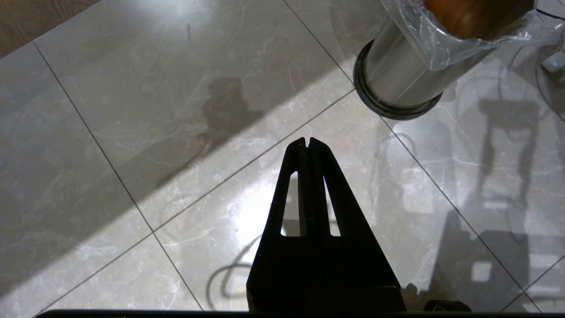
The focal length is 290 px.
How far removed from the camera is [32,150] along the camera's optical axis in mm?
688

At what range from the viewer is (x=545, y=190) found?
2.211ft

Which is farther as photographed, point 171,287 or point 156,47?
point 156,47

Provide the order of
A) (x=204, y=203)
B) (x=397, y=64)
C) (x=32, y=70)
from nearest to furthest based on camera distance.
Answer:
(x=397, y=64), (x=204, y=203), (x=32, y=70)

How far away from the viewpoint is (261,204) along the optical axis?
666 mm

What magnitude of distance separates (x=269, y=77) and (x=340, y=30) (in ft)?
0.759

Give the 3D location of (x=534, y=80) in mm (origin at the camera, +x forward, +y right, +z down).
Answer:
(728, 640, -209)

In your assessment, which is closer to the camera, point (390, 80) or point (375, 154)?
point (390, 80)

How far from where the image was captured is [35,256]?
643 mm

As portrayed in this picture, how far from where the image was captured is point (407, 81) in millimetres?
579

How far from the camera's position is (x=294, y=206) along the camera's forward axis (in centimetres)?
58.8

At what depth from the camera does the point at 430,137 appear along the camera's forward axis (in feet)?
2.293

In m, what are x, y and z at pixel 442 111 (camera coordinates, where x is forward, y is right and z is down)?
(0.712, 0.397, -0.126)

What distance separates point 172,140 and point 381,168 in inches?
19.90

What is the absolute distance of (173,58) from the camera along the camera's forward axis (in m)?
0.736

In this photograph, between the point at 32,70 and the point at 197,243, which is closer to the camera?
the point at 197,243

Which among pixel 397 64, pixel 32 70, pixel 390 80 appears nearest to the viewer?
pixel 397 64

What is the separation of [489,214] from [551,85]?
0.380m

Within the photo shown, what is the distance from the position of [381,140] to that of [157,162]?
54.0 centimetres

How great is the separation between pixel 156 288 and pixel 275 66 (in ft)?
1.944

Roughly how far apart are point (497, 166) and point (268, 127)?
21.99 inches

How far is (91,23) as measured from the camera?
2.472ft

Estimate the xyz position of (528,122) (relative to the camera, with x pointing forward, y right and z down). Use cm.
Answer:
(70.6, 60.7, -10.0)
